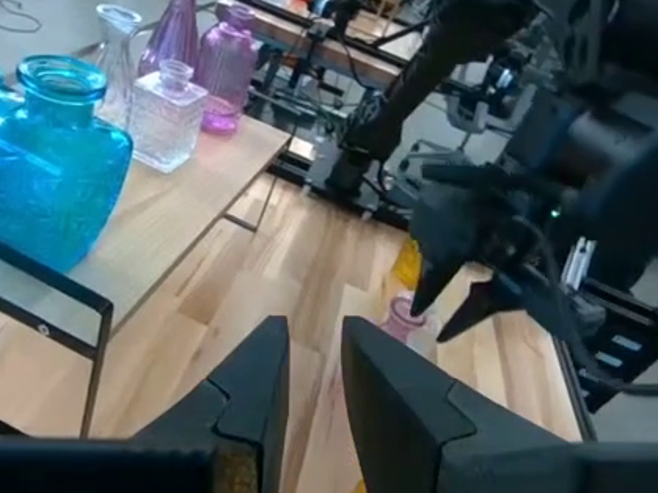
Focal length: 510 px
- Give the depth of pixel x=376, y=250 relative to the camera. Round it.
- It's roughly 78 cm from the lens.
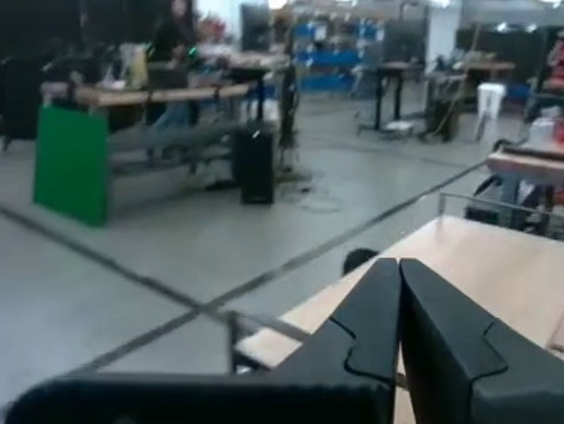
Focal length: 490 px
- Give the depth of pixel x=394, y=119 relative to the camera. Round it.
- It's roughly 556 cm from the lens.
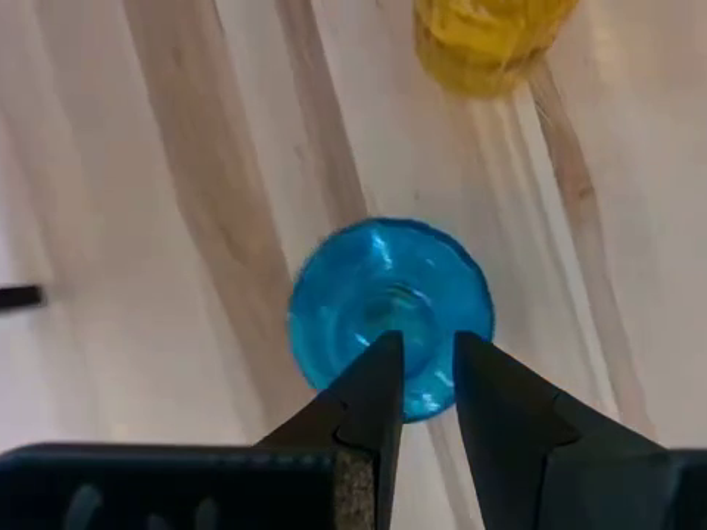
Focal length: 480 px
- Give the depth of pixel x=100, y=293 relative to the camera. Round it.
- It's roughly 24 cm from the lens.
